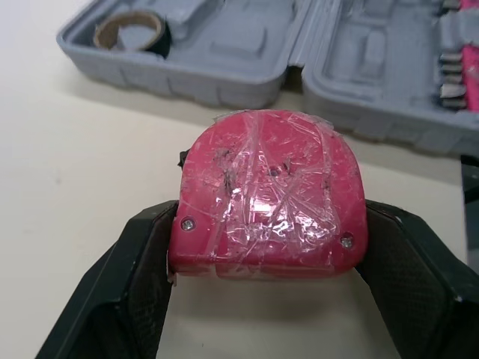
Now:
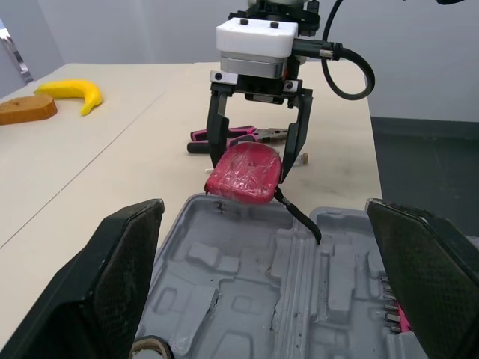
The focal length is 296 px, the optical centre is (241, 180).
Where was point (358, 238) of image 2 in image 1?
out of view
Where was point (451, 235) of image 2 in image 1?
on the gripper
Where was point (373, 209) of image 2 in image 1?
on the gripper
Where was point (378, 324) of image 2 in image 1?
[426, 18]
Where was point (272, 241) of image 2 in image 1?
out of view
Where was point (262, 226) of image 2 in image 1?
out of view
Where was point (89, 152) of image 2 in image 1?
out of view
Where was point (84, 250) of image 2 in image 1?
on the gripper
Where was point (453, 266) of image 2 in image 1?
on the gripper
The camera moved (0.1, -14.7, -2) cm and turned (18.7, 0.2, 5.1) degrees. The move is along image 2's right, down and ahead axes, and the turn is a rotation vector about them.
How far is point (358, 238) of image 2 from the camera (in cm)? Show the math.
Match in image 1: out of view, so can't triangulate
Estimated depth ≈ 26.7 cm
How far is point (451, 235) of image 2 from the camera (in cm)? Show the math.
Match in image 1: it moves with the camera, so can't triangulate
Estimated depth ≈ 6.7 cm
